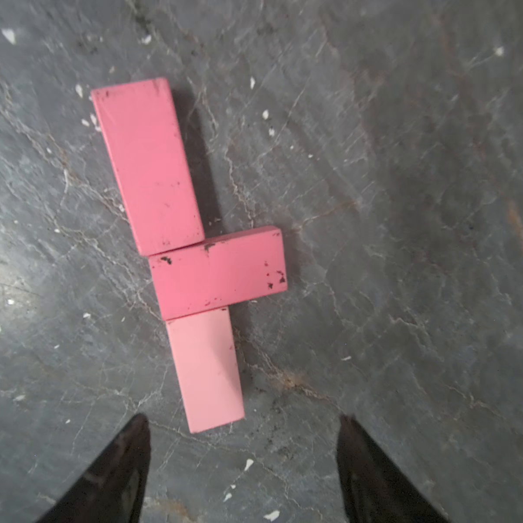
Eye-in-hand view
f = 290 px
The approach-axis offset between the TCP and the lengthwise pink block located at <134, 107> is 2.2 in.
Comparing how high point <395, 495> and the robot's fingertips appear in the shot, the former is lower.
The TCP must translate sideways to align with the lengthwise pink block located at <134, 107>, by 1.7 in to the left.
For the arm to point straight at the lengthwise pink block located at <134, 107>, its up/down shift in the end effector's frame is 3.4 in up.
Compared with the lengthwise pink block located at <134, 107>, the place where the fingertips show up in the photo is lower.
